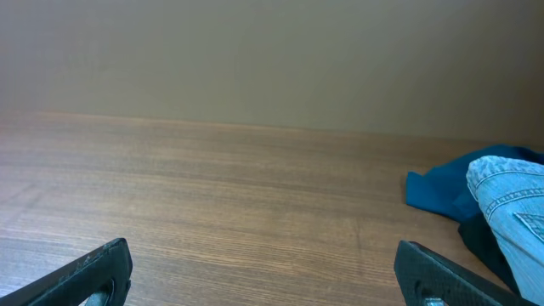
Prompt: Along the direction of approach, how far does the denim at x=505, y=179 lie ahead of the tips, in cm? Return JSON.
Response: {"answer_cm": 20.7}

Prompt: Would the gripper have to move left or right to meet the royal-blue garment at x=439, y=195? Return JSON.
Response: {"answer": "right"}

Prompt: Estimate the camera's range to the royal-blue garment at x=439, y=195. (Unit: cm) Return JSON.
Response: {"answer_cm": 39.8}

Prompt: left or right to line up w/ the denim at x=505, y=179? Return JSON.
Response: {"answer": "right"}

